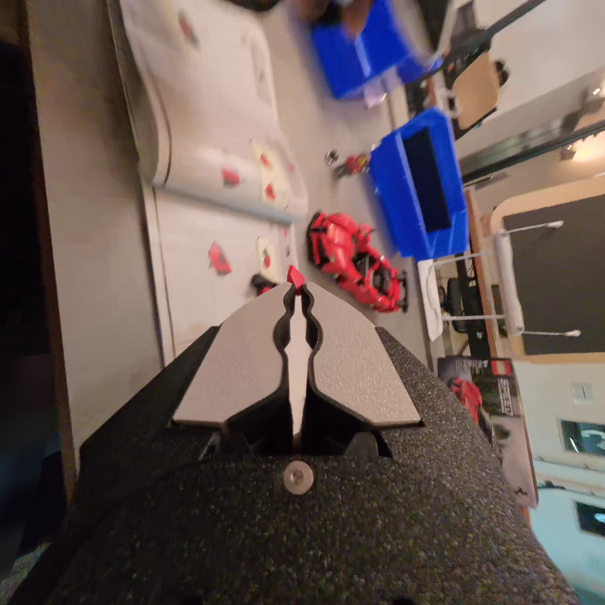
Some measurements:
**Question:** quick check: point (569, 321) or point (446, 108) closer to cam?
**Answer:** point (569, 321)

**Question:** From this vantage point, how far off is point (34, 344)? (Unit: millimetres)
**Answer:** 108 mm

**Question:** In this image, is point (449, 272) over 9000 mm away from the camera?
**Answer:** nope

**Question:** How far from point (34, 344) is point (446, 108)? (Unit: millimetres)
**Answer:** 2331 mm

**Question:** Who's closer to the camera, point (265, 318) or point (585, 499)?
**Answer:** point (265, 318)

